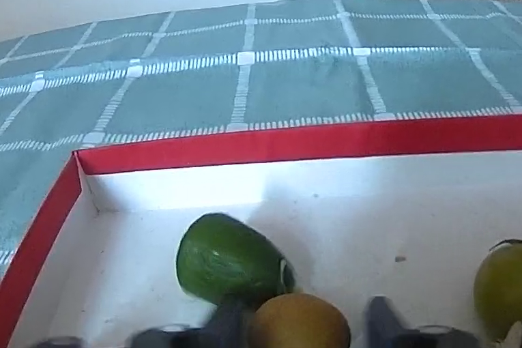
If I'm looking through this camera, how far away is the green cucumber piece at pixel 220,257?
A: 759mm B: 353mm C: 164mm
C: 164mm
